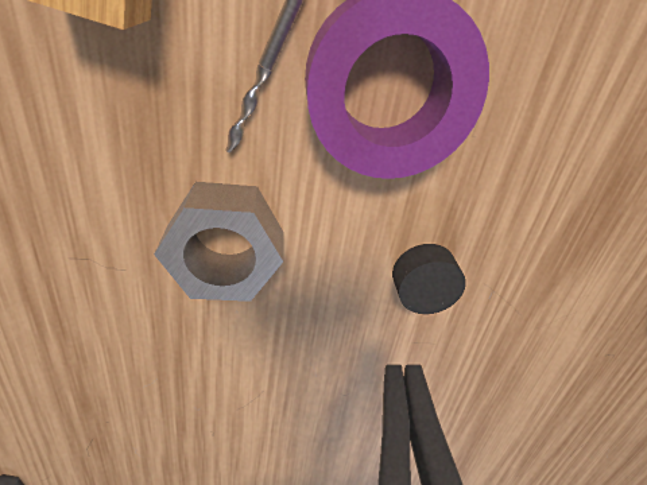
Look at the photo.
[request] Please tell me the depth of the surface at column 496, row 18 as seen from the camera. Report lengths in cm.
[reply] approximately 13.0 centimetres
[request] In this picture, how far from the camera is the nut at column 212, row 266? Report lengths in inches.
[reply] approximately 6.4 inches
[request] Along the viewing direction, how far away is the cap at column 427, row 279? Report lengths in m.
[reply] approximately 0.168 metres
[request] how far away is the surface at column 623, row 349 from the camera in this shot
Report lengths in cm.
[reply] approximately 22.2 centimetres
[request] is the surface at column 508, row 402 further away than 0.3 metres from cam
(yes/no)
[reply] no
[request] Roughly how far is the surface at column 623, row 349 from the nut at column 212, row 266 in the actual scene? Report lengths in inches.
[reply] approximately 8.6 inches
